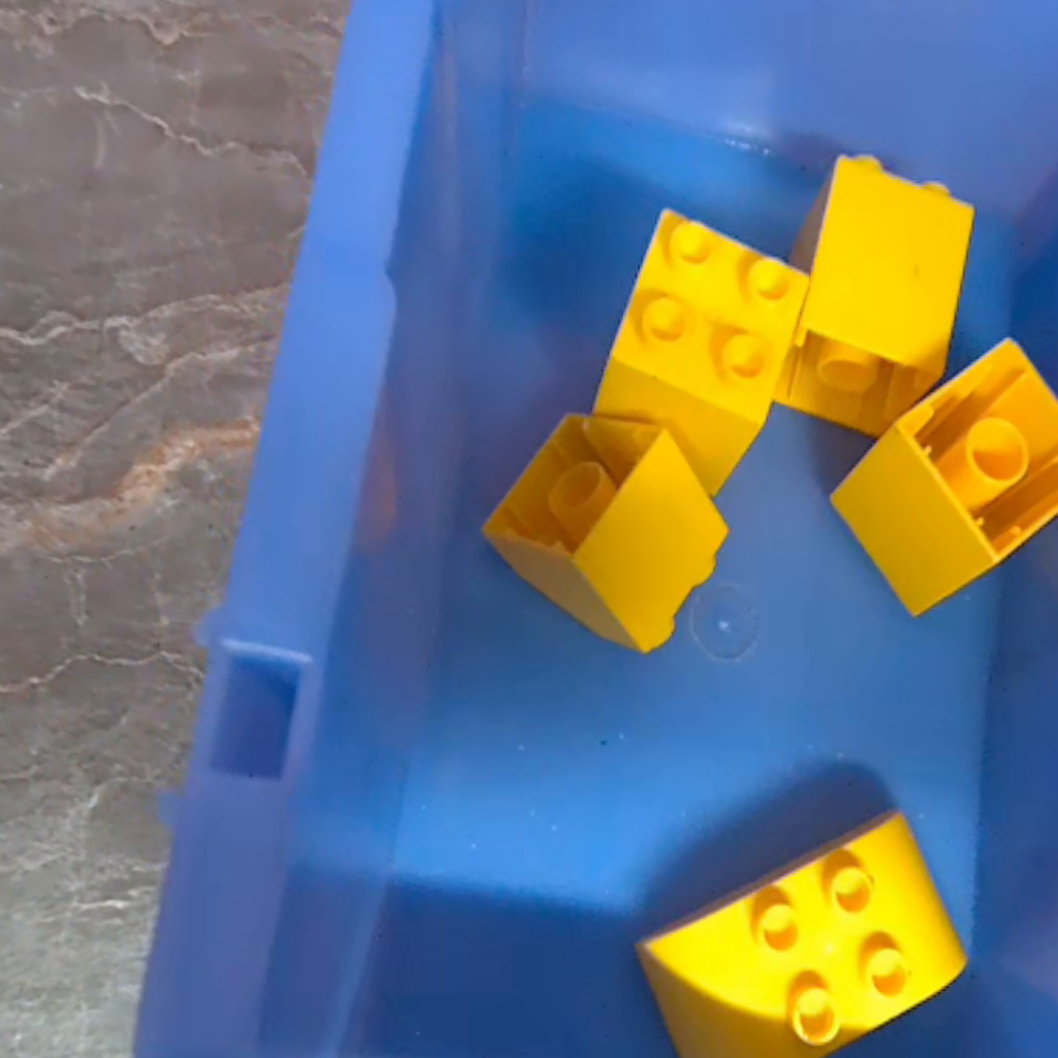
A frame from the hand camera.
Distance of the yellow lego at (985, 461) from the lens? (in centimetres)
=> 20.9
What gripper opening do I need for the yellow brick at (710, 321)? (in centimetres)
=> 3.1
